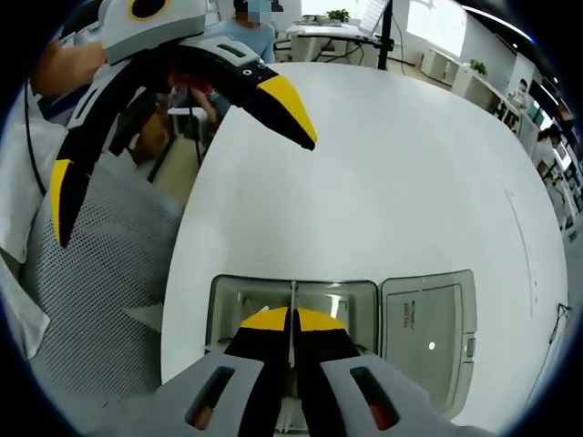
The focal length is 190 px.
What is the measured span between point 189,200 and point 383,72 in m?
0.641

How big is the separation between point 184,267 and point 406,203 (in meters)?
0.257

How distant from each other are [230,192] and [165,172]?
1.539m

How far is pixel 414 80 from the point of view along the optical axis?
0.403 m

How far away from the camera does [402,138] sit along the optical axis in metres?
0.250

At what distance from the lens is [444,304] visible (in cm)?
11.9

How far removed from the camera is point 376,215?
191 millimetres

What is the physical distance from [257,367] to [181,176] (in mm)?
1554

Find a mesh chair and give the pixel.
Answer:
(101, 301)

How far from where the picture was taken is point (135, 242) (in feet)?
0.520

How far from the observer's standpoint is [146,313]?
0.516 ft

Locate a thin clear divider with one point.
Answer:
(291,295)

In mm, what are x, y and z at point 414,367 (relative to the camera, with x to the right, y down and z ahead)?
(101, 119, 100)

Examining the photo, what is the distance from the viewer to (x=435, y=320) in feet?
0.376

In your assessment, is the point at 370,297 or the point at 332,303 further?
the point at 332,303

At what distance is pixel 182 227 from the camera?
0.650 feet

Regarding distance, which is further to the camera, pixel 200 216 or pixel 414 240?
pixel 200 216

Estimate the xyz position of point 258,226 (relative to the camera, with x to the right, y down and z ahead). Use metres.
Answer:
(-0.034, 0.003, 0.193)

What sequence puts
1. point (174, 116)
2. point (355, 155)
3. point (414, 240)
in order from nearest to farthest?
point (414, 240) < point (355, 155) < point (174, 116)
